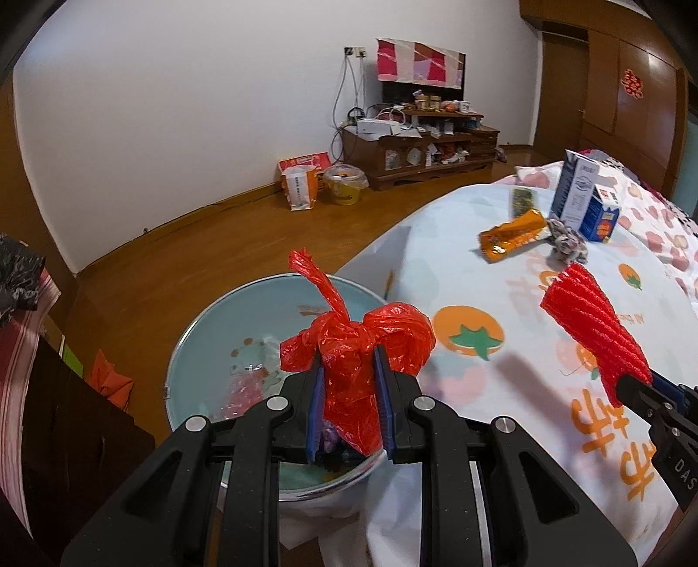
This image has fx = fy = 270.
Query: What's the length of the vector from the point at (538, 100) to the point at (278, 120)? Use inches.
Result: 152.4 inches.
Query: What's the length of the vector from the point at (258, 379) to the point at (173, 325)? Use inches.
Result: 39.1 inches.
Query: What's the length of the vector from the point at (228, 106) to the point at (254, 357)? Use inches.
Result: 69.3 inches.
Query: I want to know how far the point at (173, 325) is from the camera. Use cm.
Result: 102.4 centimetres.
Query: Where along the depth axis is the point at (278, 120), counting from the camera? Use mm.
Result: 1565 millimetres.
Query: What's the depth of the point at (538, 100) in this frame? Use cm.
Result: 253.9 centimetres.
